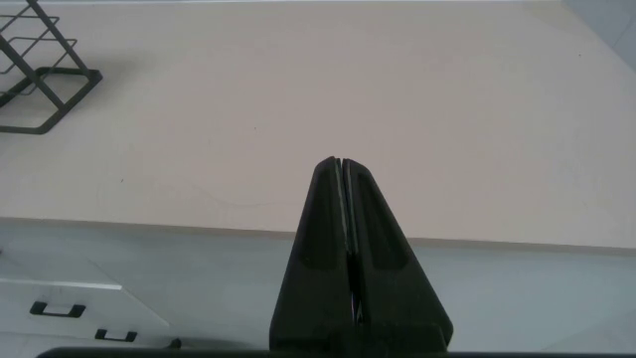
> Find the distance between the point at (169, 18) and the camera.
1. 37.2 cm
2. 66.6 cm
2. 66.6 cm
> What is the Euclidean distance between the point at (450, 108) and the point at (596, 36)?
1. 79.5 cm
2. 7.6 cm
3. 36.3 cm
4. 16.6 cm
3. 36.3 cm
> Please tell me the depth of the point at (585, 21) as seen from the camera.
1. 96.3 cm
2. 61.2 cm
2. 61.2 cm
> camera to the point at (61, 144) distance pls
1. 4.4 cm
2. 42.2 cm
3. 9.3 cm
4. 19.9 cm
2. 42.2 cm
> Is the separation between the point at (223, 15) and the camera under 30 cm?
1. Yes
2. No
2. No
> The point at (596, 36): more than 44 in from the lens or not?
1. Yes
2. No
2. No
